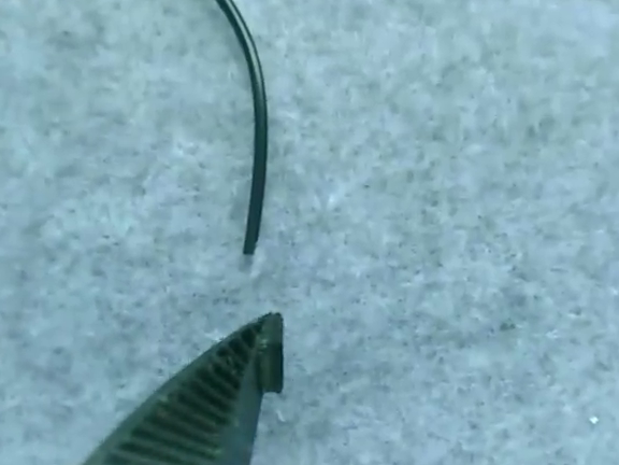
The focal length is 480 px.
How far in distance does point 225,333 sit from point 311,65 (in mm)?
76

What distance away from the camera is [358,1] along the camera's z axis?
0.136 meters

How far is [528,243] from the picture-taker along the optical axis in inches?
5.21

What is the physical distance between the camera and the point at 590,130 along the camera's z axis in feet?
0.446

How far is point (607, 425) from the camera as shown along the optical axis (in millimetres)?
129

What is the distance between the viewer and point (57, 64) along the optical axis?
0.430 ft

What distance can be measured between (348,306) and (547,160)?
6.9cm

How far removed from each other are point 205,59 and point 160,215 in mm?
44

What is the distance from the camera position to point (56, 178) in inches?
5.06

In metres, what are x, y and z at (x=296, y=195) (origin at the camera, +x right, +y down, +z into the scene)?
(-0.004, -0.010, 0.131)

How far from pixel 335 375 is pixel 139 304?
5.4 cm

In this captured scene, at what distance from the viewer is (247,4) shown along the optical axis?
5.30 inches

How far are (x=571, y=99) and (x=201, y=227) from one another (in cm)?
10.9

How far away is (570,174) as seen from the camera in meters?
0.134

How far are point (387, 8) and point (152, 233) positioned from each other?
89 millimetres

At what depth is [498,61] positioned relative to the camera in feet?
0.448

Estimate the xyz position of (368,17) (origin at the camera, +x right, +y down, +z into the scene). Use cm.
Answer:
(1.6, -6.0, 13.6)

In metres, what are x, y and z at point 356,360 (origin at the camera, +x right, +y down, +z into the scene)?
(0.012, 0.034, 0.128)
